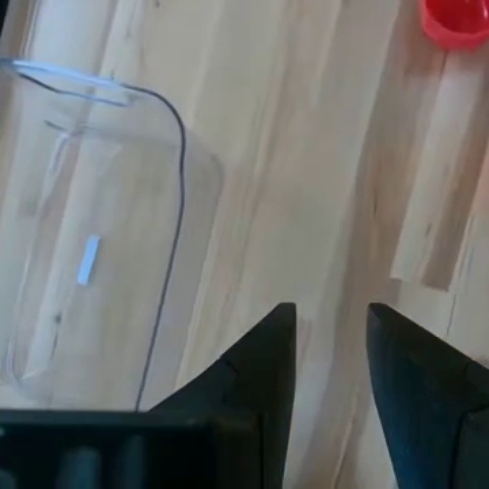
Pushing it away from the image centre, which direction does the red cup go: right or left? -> right
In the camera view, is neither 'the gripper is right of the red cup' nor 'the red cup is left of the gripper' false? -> no
